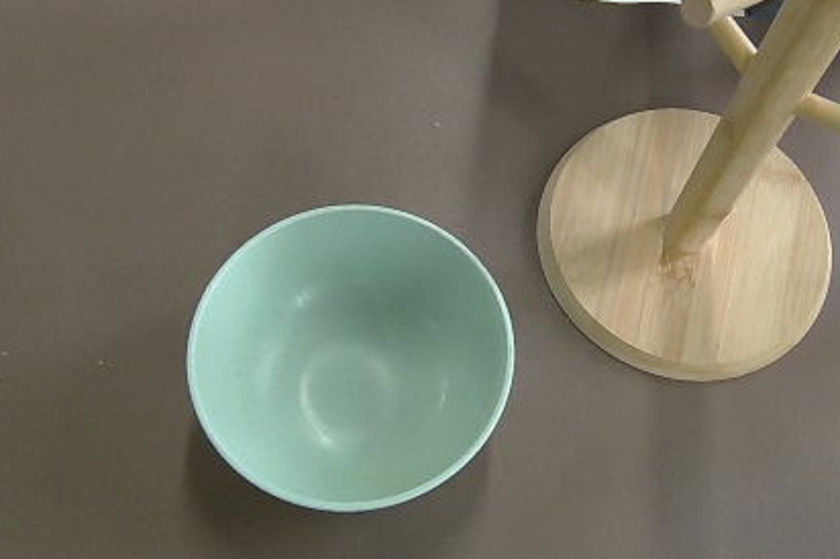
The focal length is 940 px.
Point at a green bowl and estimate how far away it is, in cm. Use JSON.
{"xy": [349, 362], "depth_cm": 43.4}
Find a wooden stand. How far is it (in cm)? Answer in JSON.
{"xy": [686, 251], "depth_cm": 46.5}
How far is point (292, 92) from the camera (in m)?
0.51
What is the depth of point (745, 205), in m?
0.48
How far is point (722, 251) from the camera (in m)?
0.47
